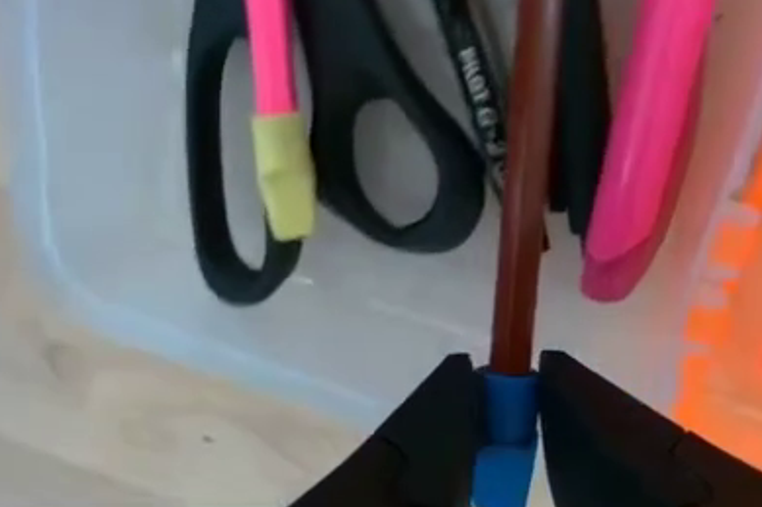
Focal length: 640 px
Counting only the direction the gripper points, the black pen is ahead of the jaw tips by 3 cm.
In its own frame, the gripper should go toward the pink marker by 3 cm to the right and 4 cm up.
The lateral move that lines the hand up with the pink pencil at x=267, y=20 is 4 cm to the left.
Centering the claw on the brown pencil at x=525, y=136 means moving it 0 cm to the right and 4 cm up.
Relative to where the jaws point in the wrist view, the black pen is 5 cm up.
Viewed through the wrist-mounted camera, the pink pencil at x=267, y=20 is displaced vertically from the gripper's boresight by 6 cm up.
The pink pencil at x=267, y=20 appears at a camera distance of 12 cm.
